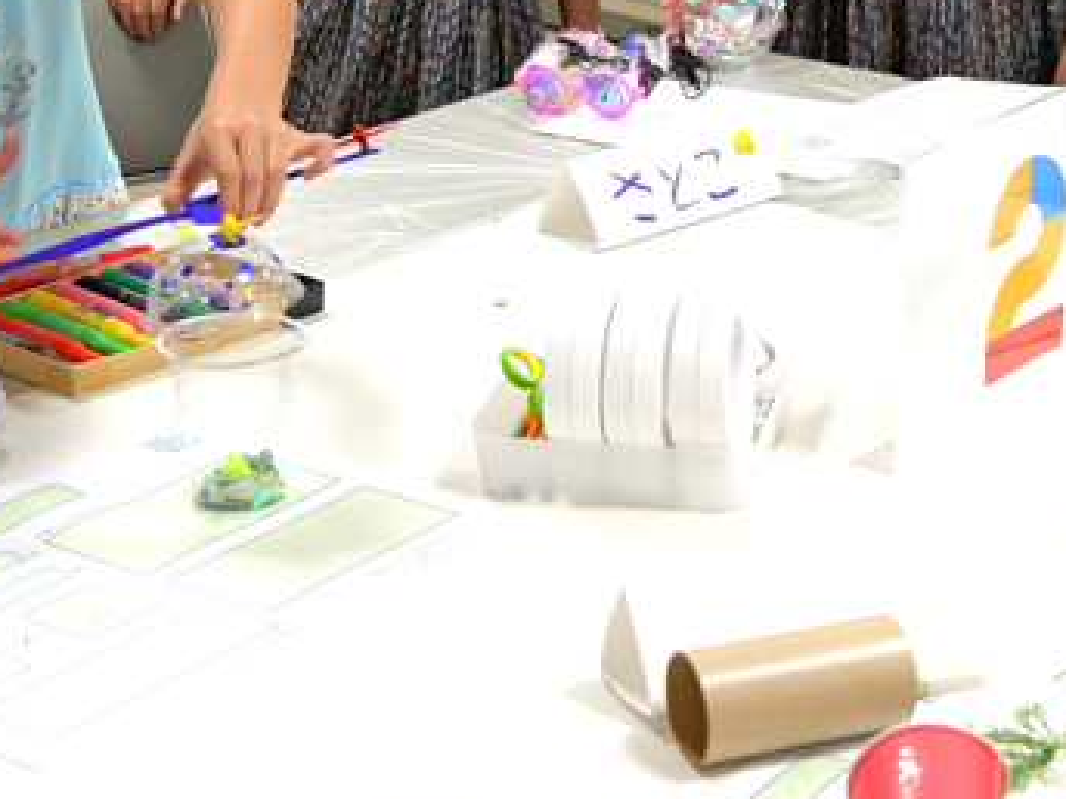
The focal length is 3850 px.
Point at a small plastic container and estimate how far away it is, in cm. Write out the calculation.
Position in the image: (618, 462)
Edge pixels: (481, 456), (757, 469)
Apparent span = √((757 − 481)² + (469 − 456)²) = 276 px
Real span ≈ 12.9 cm
Depth = focal length × real span / apparent span = 3850 × 12.9 / 276 = 179.9 cm
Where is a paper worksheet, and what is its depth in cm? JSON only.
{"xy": [140, 583], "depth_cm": 171.7}
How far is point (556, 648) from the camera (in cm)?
166.7
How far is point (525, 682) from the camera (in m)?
1.637
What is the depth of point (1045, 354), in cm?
192.6
